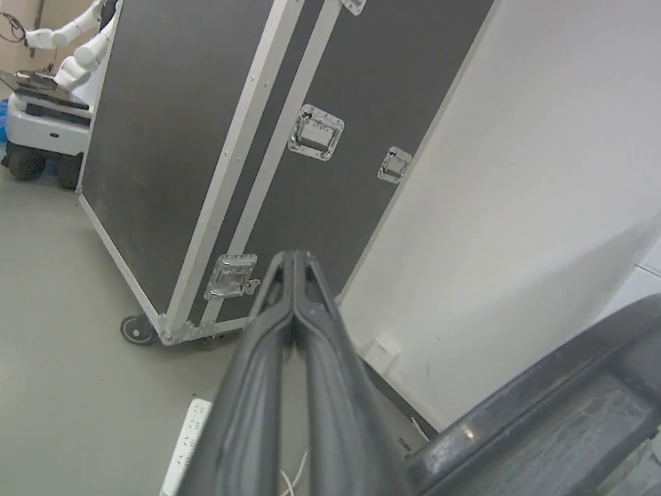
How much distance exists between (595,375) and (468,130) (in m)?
1.204

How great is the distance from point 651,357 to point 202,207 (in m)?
0.764

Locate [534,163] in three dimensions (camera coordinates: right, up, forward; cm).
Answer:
(62.3, 25.9, 106.8)

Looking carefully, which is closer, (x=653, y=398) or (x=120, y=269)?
(x=653, y=398)

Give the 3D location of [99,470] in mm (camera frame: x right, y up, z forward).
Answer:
(-462, -449, 624)

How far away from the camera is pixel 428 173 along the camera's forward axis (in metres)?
1.286

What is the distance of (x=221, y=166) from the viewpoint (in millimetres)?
719

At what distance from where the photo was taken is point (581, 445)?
13.3 cm

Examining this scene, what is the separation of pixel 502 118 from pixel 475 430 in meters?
1.221

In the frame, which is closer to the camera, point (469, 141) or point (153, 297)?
point (153, 297)

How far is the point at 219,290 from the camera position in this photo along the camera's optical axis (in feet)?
2.929

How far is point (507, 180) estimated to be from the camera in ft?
3.667

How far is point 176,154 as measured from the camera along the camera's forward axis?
0.846 meters

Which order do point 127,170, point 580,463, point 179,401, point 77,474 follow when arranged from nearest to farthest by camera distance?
point 580,463 < point 77,474 < point 179,401 < point 127,170

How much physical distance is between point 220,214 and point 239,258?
0.163 meters

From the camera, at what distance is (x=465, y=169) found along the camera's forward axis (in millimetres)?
1203

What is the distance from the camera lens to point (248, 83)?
0.671 m

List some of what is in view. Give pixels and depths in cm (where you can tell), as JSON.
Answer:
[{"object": "white power strip", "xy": [187, 441]}, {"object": "wheeled flight case", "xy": [191, 159], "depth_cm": 80.0}]
